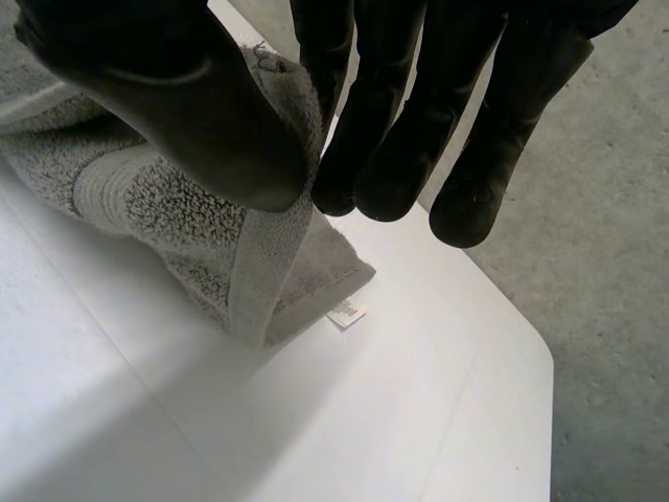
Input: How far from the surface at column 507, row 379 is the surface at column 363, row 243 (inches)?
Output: 9.4 inches
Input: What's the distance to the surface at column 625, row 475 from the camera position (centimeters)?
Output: 65.1 centimeters
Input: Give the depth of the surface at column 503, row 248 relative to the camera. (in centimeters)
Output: 65.3 centimeters
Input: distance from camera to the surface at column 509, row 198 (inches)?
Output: 24.7 inches
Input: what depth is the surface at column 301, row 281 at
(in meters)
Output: 0.350 meters
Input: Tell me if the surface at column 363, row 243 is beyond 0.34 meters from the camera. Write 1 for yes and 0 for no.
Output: 1
